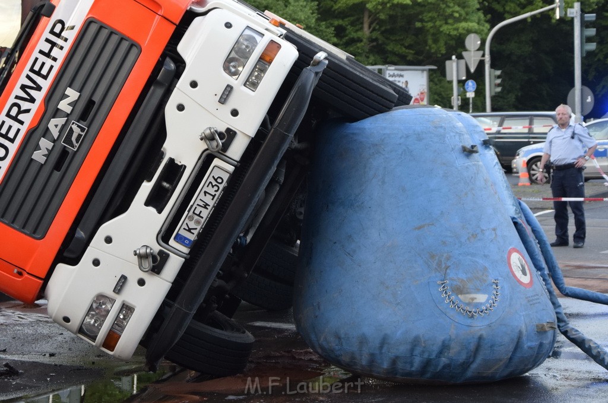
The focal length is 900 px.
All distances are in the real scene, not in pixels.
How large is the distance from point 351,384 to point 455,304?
81 centimetres

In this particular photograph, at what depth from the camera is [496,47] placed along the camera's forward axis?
38094 mm

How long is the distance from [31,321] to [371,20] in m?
27.8

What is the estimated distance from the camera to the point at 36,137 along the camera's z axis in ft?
14.9

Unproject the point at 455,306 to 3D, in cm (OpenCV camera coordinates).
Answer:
(80, 56, 474)

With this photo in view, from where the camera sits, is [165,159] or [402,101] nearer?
[165,159]

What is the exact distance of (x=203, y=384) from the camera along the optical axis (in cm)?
519

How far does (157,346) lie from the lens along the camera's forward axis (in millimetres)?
4609

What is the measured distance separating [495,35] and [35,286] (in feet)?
119

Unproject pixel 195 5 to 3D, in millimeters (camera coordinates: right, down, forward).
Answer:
(-565, -1016, 4648)

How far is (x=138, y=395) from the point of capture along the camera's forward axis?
16.6 ft

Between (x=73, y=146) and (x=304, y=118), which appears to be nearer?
(x=73, y=146)

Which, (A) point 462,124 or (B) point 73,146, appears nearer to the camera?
(B) point 73,146

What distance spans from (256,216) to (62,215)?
1.20 m

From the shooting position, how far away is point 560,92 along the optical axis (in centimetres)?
3981

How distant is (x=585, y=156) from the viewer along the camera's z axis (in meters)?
11.5

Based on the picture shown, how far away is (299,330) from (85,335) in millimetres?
1341

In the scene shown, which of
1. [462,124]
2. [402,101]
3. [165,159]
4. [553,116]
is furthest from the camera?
[553,116]

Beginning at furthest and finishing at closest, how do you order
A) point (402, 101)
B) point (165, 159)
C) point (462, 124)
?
point (402, 101) > point (462, 124) > point (165, 159)

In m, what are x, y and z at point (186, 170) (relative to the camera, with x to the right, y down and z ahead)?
(-0.59, -0.15, 4.48)

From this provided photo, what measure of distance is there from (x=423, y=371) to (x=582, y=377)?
106 cm

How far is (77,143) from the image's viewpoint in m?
4.53

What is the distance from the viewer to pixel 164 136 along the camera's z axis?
15.1ft
